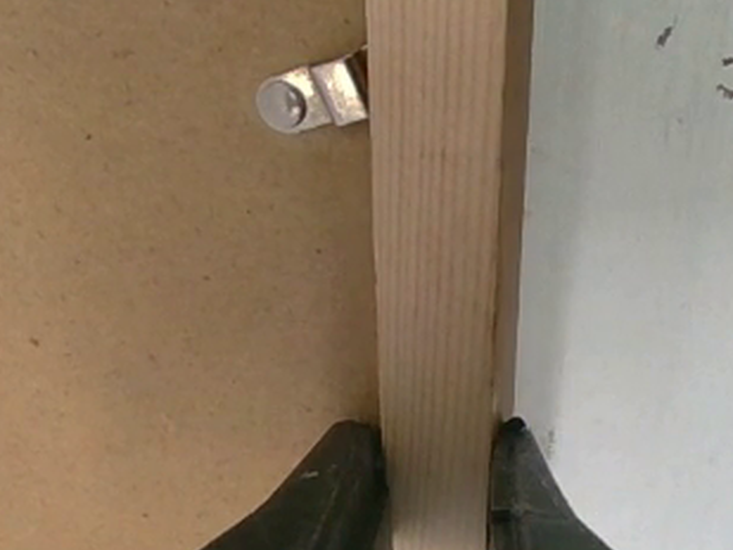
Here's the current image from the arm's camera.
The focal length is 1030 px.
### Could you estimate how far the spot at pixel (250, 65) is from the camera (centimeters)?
14.2 centimeters

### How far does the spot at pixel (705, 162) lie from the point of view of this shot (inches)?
6.8 inches

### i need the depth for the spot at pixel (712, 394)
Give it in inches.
7.7 inches

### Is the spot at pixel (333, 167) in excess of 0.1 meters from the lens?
yes

